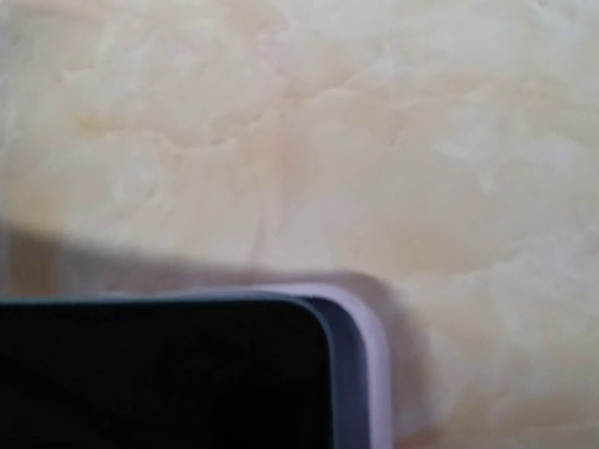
Of the spot at pixel (379, 389) and the spot at pixel (196, 283), which one is farther from the camera? The spot at pixel (196, 283)
What distance separates the spot at pixel (65, 56) from the camera? 19.6 cm
Work out how far the spot at pixel (338, 194) is from the spot at pixel (196, 283). 4.2 cm
what is distance of the spot at pixel (211, 388) to the camera 12.7 cm
